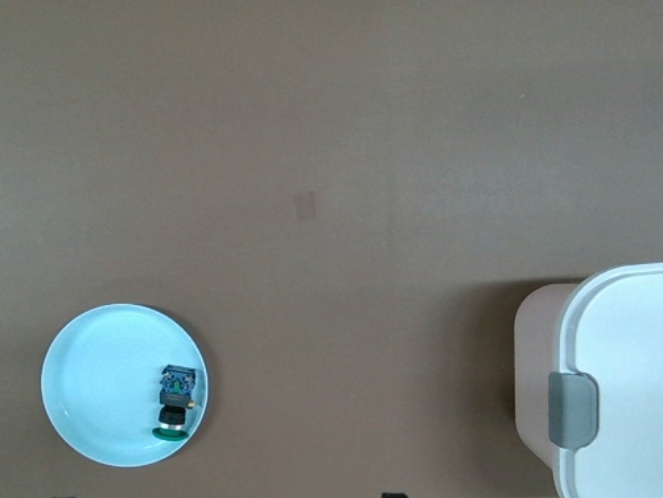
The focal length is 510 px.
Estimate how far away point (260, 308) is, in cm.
57.3
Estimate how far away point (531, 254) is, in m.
0.567
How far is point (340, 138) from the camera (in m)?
0.553
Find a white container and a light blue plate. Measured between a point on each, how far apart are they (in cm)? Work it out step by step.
White container: pixel (598, 341), depth ≈ 42.2 cm
Light blue plate: pixel (106, 361), depth ≈ 57.7 cm
Offset across the image ≈ 45.7 cm
Depth offset = 57.7 - 42.2 = 15.5 cm
Total distance = √(offset across the image² + depth offset²) = √(45.7² + 15.5²) = 48.3 cm
